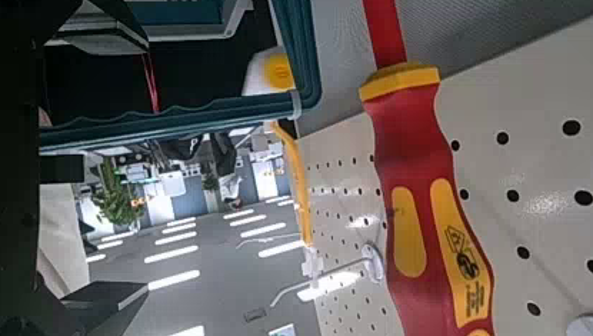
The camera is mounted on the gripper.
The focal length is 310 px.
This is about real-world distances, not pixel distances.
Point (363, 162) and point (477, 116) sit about 0.120 m from each other.
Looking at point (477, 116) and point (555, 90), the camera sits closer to point (555, 90).
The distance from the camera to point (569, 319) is 0.136 m.
